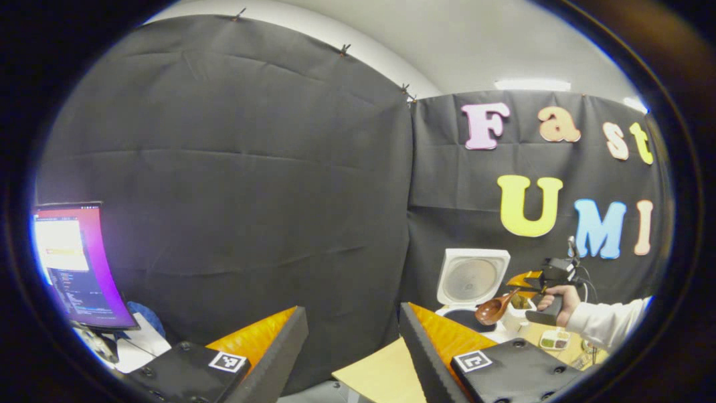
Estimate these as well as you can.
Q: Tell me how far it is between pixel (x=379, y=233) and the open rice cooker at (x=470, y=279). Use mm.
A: 568 mm
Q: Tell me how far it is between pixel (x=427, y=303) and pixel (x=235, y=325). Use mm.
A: 1130 mm
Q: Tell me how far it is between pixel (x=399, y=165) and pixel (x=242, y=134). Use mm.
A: 906 mm
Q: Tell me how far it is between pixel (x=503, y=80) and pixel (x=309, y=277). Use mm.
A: 3720 mm
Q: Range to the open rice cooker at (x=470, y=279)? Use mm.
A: 701 mm
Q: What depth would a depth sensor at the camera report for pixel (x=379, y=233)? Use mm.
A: 1143 mm
